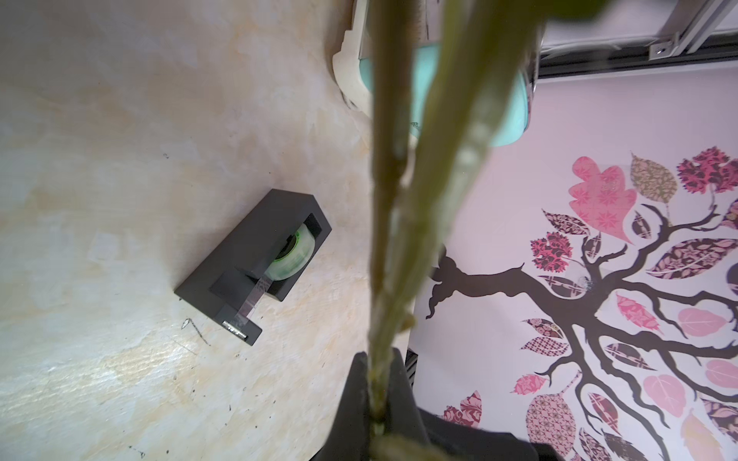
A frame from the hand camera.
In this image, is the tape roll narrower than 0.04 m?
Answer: Yes.
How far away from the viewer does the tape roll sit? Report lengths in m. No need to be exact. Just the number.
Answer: 0.20
